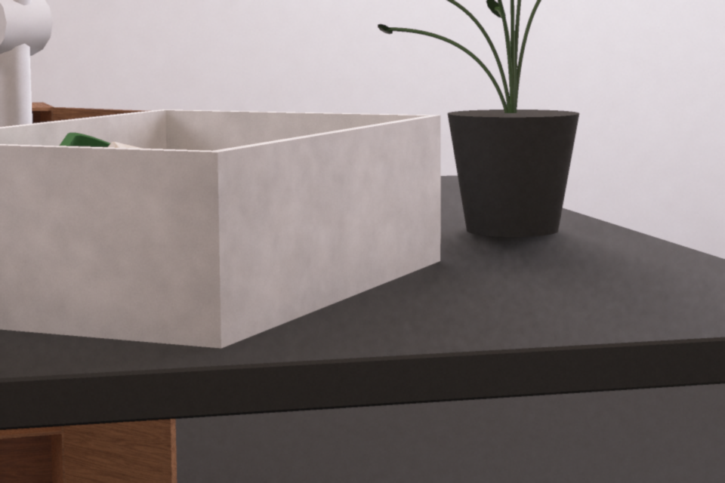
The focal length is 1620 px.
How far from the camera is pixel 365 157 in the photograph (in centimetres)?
117.6

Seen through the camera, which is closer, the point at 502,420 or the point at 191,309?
the point at 191,309

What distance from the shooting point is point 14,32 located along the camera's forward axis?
168.0cm

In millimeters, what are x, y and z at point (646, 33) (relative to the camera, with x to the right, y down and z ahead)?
(834, -612, 4752)

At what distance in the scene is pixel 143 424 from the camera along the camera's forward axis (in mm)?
3105

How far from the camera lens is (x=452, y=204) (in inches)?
68.16

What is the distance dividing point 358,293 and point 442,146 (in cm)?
345.3

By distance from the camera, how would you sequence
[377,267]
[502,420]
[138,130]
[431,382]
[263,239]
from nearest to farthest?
[431,382], [263,239], [377,267], [138,130], [502,420]

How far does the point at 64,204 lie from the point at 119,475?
2.213m

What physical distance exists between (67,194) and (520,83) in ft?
12.202

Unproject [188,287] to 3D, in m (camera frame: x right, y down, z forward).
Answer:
(-0.107, 0.028, 0.989)

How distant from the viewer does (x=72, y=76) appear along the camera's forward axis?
4.270 m

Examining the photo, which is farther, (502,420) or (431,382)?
(502,420)

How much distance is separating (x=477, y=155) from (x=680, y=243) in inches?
138.63

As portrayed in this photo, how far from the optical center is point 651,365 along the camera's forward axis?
1000 mm

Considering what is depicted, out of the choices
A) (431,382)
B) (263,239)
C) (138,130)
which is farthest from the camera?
(138,130)

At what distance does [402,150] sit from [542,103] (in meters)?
3.492

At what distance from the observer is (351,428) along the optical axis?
3909 mm

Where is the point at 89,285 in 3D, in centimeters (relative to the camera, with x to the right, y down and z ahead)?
(-17.2, 2.8, 101.8)

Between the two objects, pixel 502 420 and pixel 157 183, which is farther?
pixel 502 420

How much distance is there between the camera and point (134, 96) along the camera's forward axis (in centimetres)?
432.6

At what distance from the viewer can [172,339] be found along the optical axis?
999 mm

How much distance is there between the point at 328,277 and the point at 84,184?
199 millimetres
